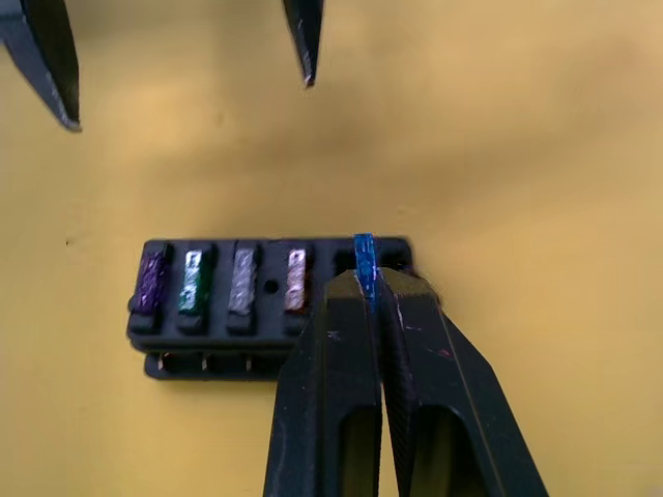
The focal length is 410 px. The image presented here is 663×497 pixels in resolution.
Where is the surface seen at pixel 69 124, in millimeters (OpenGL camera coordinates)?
(-77, 36, -118)

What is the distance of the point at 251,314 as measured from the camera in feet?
0.420

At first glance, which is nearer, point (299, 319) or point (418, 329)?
point (418, 329)

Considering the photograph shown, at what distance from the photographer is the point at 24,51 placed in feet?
0.361

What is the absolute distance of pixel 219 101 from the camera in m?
0.193

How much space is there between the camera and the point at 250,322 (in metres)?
0.127

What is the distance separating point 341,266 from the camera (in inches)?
5.48

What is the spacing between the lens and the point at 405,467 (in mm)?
64

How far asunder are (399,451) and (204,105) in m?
0.178

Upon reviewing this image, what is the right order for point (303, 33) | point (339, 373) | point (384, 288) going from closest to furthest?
point (339, 373) → point (384, 288) → point (303, 33)

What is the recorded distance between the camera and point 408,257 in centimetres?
13.7

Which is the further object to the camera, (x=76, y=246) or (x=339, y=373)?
(x=76, y=246)

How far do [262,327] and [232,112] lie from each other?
0.111m

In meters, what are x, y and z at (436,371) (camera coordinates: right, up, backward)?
(0.016, -0.020, -0.063)

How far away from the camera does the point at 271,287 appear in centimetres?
13.6

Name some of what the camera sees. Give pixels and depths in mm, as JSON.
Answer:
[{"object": "small blue-teal fuse", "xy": [363, 264], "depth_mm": 95}]
